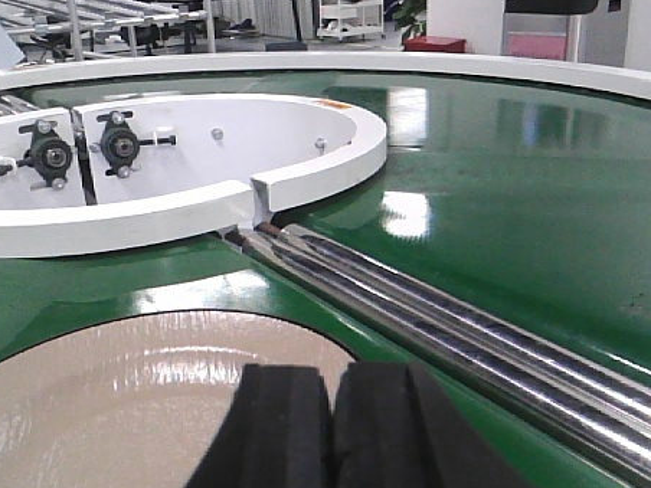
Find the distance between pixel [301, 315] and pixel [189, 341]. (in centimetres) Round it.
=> About 13 centimetres
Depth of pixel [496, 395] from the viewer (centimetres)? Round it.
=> About 43 centimetres
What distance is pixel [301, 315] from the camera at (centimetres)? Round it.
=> About 52 centimetres
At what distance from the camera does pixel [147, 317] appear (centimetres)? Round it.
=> About 43 centimetres
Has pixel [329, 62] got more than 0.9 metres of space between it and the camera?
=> Yes
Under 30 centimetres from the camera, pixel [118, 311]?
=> No
